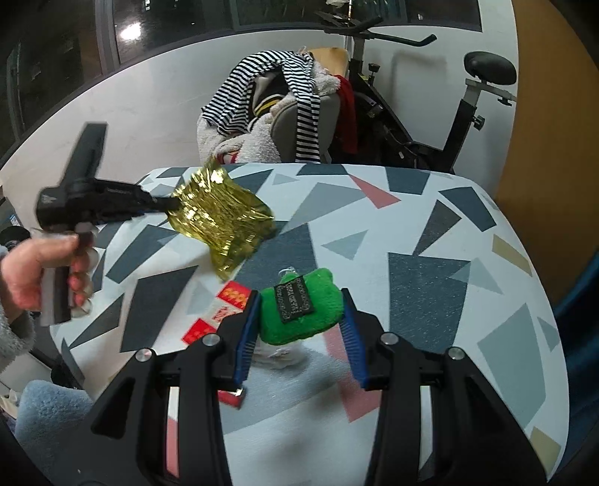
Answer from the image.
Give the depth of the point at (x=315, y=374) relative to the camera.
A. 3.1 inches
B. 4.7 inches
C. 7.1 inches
C. 7.1 inches
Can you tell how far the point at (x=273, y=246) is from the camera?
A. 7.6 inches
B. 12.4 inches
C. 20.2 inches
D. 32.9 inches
B. 12.4 inches
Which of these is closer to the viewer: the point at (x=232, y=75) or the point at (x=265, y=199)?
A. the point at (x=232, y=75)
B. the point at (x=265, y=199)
B. the point at (x=265, y=199)
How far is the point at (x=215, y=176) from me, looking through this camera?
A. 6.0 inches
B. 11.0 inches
B. 11.0 inches
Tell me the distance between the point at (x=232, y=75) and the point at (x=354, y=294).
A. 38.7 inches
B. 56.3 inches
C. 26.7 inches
A. 38.7 inches
